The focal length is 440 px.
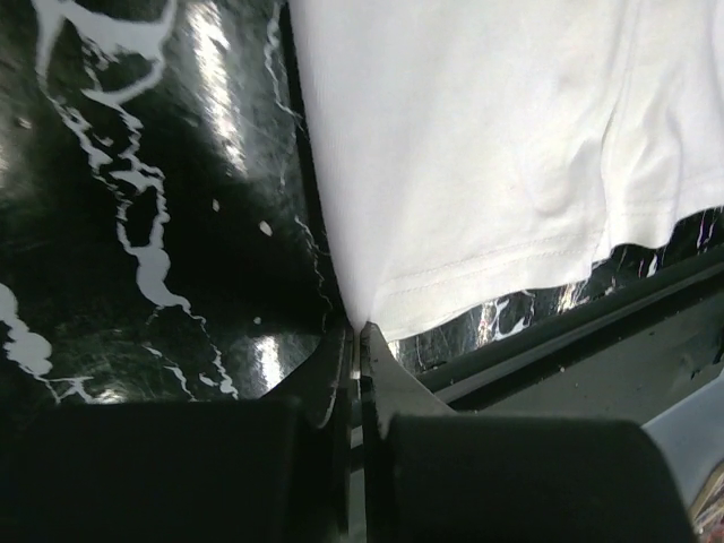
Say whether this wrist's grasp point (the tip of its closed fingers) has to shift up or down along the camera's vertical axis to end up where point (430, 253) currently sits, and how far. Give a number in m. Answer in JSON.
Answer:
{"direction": "up", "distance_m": 0.027}

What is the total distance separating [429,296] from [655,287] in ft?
0.614

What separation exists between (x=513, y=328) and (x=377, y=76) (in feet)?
0.445

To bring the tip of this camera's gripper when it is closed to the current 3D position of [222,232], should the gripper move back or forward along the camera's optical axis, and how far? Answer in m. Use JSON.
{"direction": "back", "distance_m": 0.033}

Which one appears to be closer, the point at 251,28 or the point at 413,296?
the point at 251,28

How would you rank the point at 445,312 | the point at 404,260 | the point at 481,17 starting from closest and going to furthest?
the point at 481,17 → the point at 404,260 → the point at 445,312

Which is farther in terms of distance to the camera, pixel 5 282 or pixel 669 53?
pixel 669 53

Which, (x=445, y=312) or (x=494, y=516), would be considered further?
(x=445, y=312)

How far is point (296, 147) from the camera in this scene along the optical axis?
0.377ft

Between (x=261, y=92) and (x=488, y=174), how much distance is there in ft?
0.252

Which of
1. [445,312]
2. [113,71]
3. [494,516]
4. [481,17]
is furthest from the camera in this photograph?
[445,312]

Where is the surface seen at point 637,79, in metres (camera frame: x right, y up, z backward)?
(0.101, 0.072, -0.161)

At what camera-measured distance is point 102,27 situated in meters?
0.085

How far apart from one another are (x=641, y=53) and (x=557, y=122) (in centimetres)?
4.4

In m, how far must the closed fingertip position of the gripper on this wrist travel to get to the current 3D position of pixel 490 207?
0.062

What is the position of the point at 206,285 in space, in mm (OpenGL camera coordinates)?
(-43, -3, -120)

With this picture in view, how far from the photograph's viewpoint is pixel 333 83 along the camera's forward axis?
107 millimetres

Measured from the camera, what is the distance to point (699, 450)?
51.2cm

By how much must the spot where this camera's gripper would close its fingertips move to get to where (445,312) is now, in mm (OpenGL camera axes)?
(32, 5, -15)

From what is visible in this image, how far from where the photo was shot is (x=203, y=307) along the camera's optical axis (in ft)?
0.404

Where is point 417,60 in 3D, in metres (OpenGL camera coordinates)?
(0.014, 0.056, -0.115)

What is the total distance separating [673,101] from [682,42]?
0.070 ft

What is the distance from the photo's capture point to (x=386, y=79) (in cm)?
11.3

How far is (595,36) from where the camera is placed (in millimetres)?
141

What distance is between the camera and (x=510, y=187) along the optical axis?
0.495 ft

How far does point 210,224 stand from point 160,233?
0.012m

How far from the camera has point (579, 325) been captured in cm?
23.8
